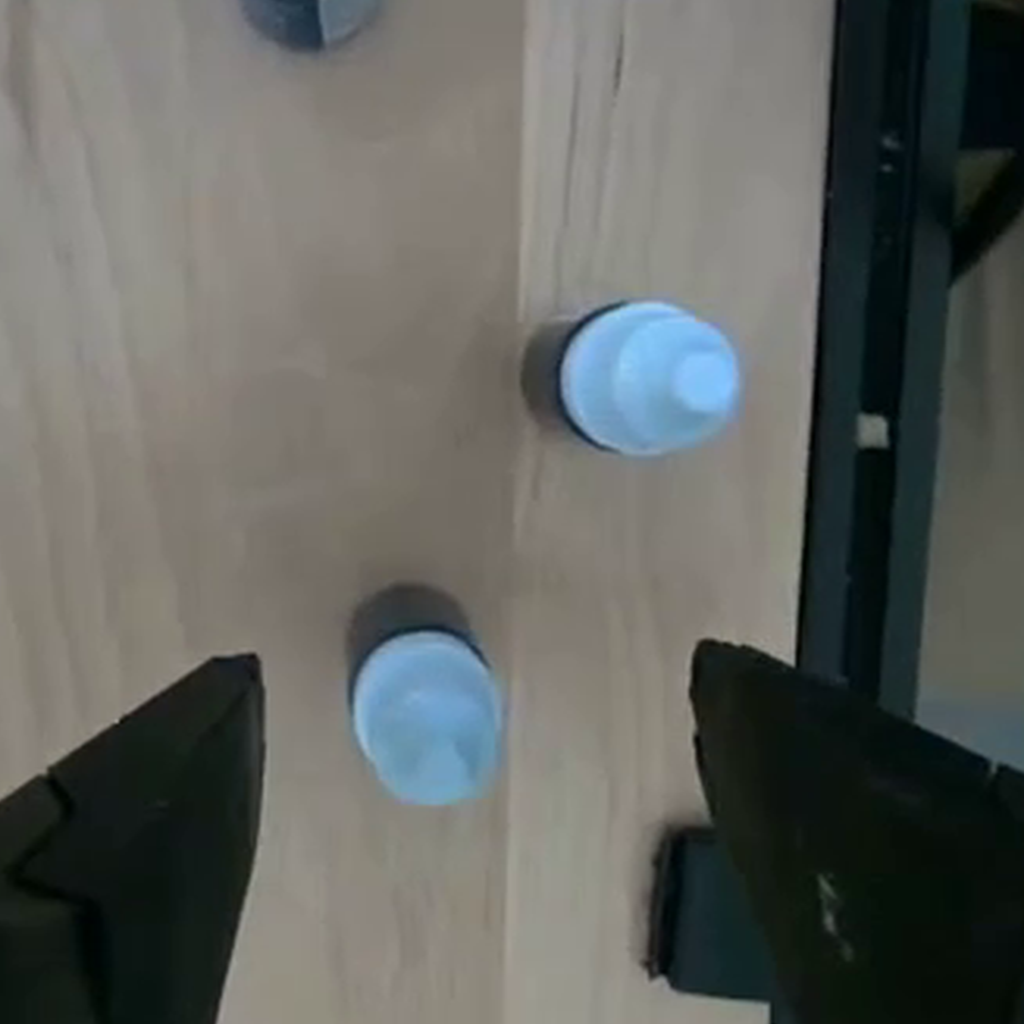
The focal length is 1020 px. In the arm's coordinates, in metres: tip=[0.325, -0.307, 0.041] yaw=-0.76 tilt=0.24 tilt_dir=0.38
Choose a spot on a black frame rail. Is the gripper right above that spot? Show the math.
Black frame rail: pixel (884, 393)
Going straight down, the gripper lands at: (450, 640)
Gap right in the image ≈ 0.072 m
Gap up in the image ≈ 0.029 m
Image right, in the arm's axes = (cos(yaw), sin(yaw)) = (cos(-0.76), sin(-0.76)) = (0.725, -0.689)
Image up, in the arm's axes = (-sin(yaw), cos(yaw)) = (0.689, 0.725)
Move = gap right · image right + gap up · image up = 0.072 · (0.725, -0.689) + 0.029 · (0.689, 0.725) = (0.072, -0.029) m
Target = tip + move = (0.325, -0.307) + (0.072, -0.029) = (0.397, -0.336) m
Distance to move = √(0.072² + (-0.029)²) = 0.078 m
Lined up (within 0.02 m)? 0.078 ≥ 0.02, so no
